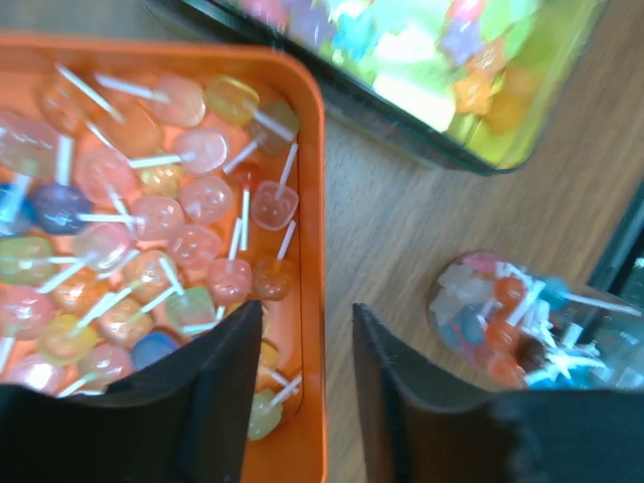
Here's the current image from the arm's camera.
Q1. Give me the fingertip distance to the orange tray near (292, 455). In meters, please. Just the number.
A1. 0.092

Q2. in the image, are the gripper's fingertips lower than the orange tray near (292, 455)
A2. no

